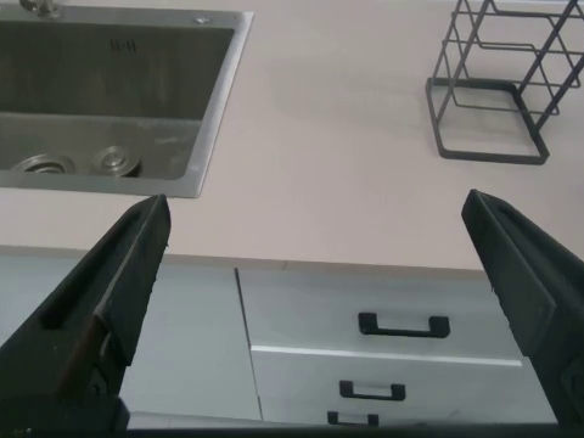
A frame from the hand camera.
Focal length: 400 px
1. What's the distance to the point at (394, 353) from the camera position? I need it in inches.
The camera is 21.6 in from the point at (394, 353).
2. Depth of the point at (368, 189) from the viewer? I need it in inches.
Approximately 16.5 in.
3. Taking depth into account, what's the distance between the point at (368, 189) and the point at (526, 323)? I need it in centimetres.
Roughly 32.8 cm.
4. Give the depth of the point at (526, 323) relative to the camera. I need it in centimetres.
9.6 cm, roughly.
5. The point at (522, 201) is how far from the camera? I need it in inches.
About 16.4 in.
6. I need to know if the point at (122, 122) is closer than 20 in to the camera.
no
